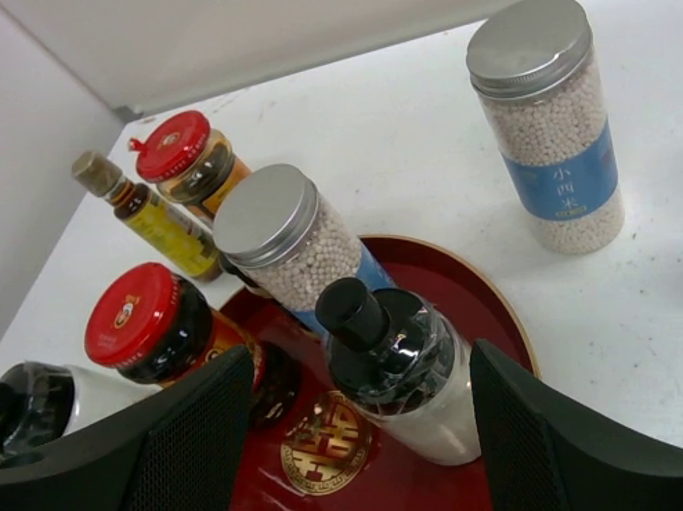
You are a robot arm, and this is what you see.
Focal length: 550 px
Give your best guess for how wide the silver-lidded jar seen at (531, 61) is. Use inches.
2.2

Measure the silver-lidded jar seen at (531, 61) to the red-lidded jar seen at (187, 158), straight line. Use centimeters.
24.9

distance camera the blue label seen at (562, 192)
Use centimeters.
30.3

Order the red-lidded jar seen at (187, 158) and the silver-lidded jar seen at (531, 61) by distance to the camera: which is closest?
silver-lidded jar

